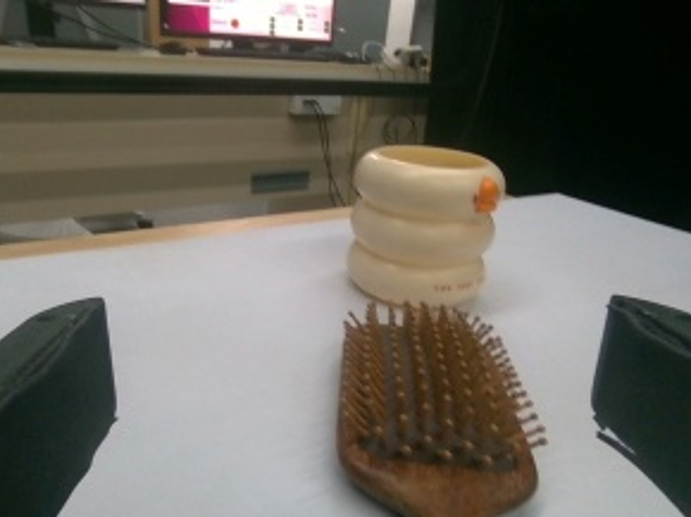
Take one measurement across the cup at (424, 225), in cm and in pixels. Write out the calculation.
True span ≈ 9.6 cm
Endpoints: (350, 220), (493, 230)
Span in pixels = √((493 − 350)² + (230 − 220)²) = 143 px
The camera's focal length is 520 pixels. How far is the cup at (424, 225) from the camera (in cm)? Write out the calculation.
Depth = focal length × true span / span in pixels = 520 × 9.6 / 143 = 34.9 cm
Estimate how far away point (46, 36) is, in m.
1.60
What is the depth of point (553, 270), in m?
0.45
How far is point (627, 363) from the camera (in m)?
0.08
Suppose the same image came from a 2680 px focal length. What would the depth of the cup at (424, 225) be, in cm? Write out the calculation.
Depth = focal length × true span / span in pixels = 2680 × 9.6 / 143 = 179.9 cm
